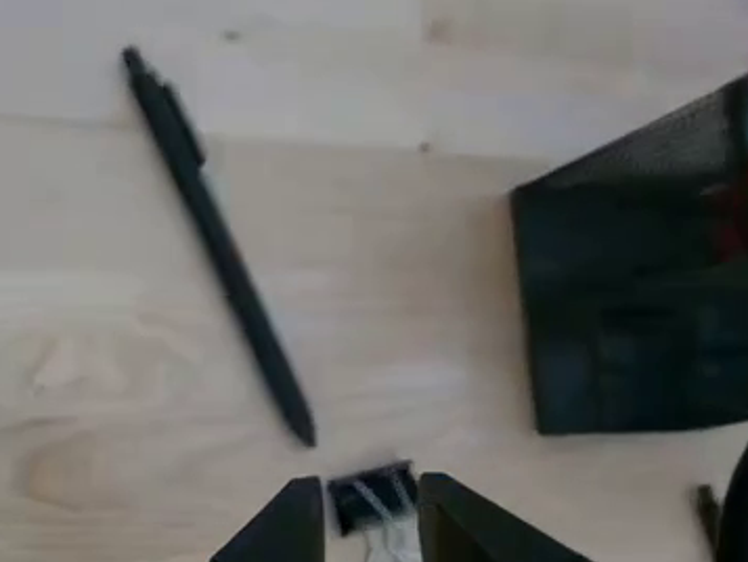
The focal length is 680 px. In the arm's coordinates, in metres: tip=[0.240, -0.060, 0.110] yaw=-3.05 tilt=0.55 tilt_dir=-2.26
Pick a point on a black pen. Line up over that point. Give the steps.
Black pen: pixel (156, 97)
Spot straight below the gripper: (185, 447)
Gap right in the image ≈ -0.009 m
Gap up in the image ≈ 0.117 m
Image right, in the arm's axes = (cos(yaw), sin(yaw)) = (cos(-3.05), sin(-3.05)) = (-0.996, -0.091)
Image up, in the arm's axes = (-sin(yaw), cos(yaw)) = (0.091, -0.996)
Move = gap right · image right + gap up · image up = -0.009 · (-0.996, -0.091) + 0.117 · (0.091, -0.996) = (0.020, -0.116) m
Goal = tip + move = (0.240, -0.060) + (0.020, -0.116) = (0.260, -0.176) m
Length of the move = √(0.020² + (-0.116)²) = 0.118 m
Lined up before moving (within 0.02 m)? 0.118 ≥ 0.02, so no
